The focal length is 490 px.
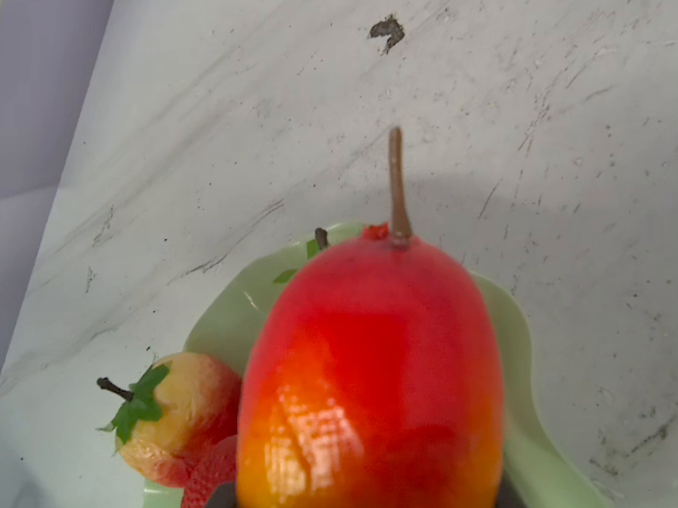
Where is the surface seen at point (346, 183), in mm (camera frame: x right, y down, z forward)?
(5, -43, 311)

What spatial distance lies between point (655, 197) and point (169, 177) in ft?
1.30

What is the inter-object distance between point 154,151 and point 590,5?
0.41 meters

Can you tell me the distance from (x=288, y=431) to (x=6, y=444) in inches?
24.59

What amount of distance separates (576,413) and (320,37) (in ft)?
0.96

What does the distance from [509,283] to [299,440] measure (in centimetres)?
17.6

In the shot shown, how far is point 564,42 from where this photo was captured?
23.5 cm

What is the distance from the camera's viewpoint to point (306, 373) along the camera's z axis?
2.98 inches

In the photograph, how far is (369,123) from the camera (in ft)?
1.02

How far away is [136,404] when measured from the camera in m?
0.23

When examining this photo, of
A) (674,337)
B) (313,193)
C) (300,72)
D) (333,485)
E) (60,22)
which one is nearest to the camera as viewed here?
(333,485)

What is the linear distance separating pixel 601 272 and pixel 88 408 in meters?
0.44

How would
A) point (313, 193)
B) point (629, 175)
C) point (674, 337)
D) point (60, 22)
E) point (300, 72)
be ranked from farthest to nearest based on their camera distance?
point (60, 22)
point (300, 72)
point (313, 193)
point (629, 175)
point (674, 337)

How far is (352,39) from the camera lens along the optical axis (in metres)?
0.34

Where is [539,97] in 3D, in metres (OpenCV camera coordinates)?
(0.101, -0.074, 0.238)

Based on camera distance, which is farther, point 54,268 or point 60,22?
point 60,22

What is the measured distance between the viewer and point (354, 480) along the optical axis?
72 mm

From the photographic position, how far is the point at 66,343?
0.52m

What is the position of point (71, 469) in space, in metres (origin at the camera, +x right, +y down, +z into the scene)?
(-0.239, 0.179, 0.456)

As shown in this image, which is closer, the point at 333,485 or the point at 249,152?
the point at 333,485

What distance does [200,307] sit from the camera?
1.257ft

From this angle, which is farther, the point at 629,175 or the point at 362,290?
the point at 629,175

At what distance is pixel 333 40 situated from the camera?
352 millimetres
